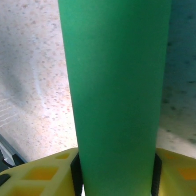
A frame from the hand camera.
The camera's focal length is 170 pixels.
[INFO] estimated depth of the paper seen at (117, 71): 2.2in
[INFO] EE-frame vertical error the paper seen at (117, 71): 2.1in up
